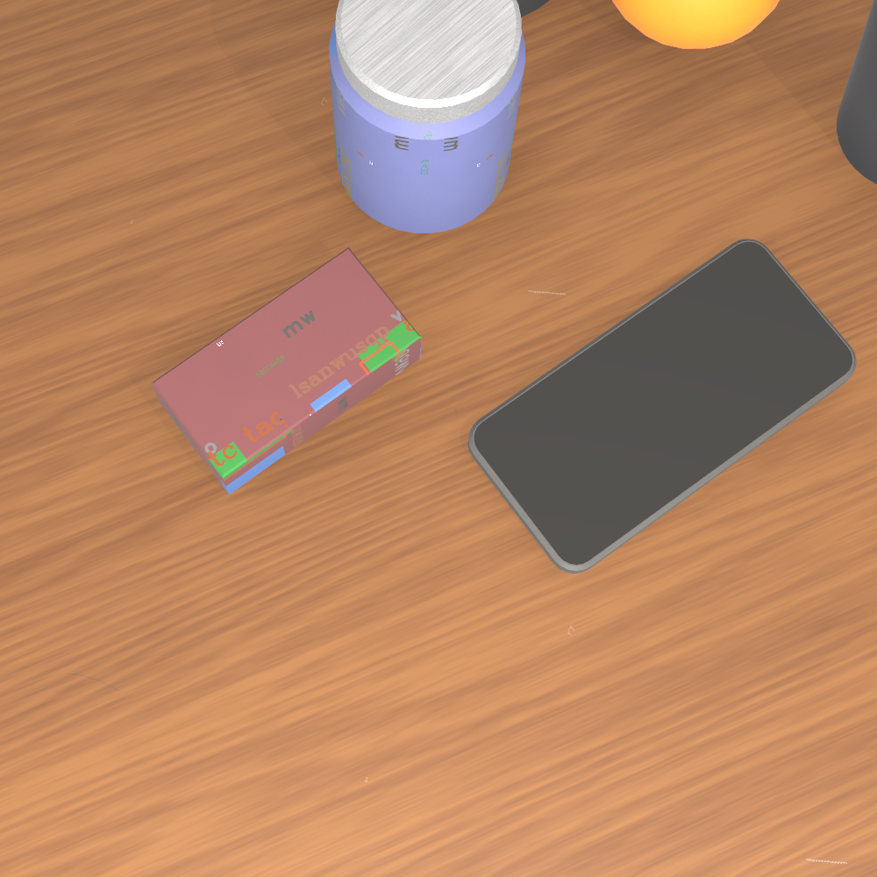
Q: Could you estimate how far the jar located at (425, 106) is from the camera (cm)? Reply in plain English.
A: From the lens, the jar located at (425, 106) is about 55.1 cm away.
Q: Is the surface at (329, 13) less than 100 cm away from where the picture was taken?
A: Yes
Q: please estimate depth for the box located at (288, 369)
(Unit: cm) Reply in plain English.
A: The distance between the lens and the box located at (288, 369) is 60.4 cm.
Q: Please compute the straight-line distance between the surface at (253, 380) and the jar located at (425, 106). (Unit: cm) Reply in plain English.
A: A string stretched from the surface at (253, 380) to the jar located at (425, 106) would measure 12.4 cm.
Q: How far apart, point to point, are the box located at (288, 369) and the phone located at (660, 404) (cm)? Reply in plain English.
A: Measured point to point, the box located at (288, 369) and the phone located at (660, 404) are 14.5 cm apart.
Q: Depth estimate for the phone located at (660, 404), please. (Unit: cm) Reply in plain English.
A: Looking through the camera, the phone located at (660, 404) is about 62.3 cm away.
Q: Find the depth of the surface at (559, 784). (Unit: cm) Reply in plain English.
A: Seen from the camera, the surface at (559, 784) lies at a depth of 58.8 cm.
